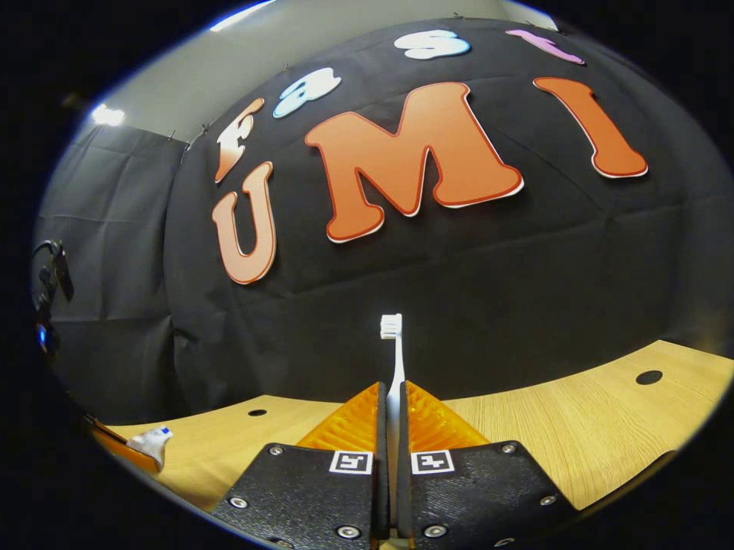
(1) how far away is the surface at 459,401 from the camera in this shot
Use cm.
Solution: approx. 35.3 cm
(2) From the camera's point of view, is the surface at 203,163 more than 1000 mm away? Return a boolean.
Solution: false
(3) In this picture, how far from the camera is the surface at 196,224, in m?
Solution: approx. 0.616 m
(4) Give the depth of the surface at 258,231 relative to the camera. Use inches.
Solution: approx. 20.4 in
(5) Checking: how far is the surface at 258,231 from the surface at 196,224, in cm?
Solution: approx. 31.2 cm
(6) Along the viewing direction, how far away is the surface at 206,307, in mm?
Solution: approx. 599 mm
